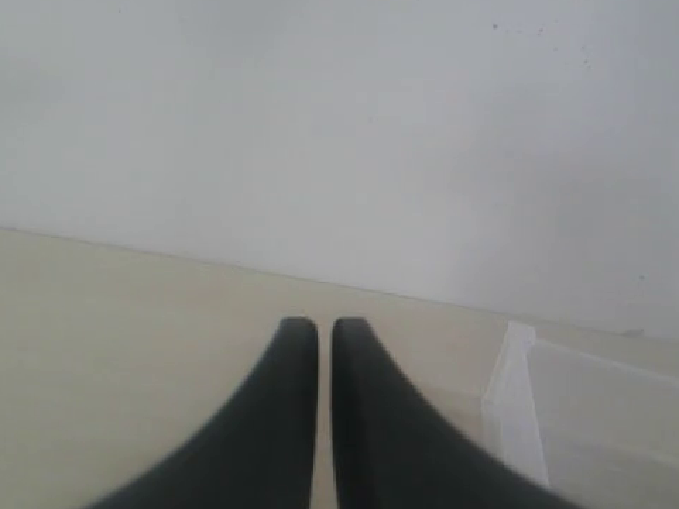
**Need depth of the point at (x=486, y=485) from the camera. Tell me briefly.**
6.9 cm, roughly.

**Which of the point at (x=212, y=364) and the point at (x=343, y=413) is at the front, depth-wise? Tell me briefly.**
The point at (x=343, y=413) is nearer.

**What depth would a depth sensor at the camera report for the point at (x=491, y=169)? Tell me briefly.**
Looks like 52.3 cm.

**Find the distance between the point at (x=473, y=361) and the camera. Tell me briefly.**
Maybe 53.8 cm.

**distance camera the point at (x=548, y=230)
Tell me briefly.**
It's about 53.9 cm away.

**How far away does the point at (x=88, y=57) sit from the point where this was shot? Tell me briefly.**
Close to 54.5 cm.

